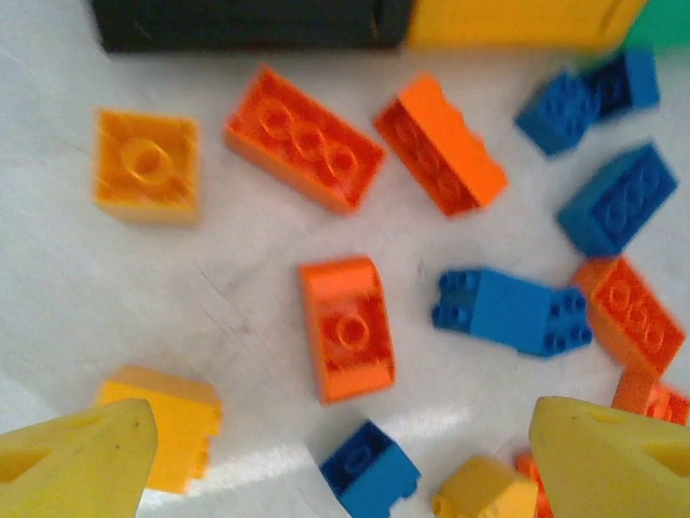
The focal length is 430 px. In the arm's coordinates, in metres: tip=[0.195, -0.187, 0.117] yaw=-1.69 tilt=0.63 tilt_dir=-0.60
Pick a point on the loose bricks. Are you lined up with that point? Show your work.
Loose bricks: pixel (347, 329)
Going straight down, the gripper lands at: (268, 362)
Gap right in the picture ≈ 0.030 m
Gap up in the picture ≈ 0.015 m
Picture right, in the arm's axes = (cos(yaw), sin(yaw)) = (cos(-1.69), sin(-1.69)) = (-0.119, -0.993)
Picture up, in the arm's axes = (-sin(yaw), cos(yaw)) = (0.993, -0.119)
Move = gap right × picture right + gap up × picture up = 0.030 × (-0.119, -0.993) + 0.015 × (0.993, -0.119) = (0.011, -0.032) m
Goal = tip + move = (0.195, -0.187) + (0.011, -0.032) = (0.206, -0.219) m
Length of the move = √(0.011² + (-0.032)²) = 0.034 m
Lined up (within 0.02 m)? 0.034 ≥ 0.02, so no
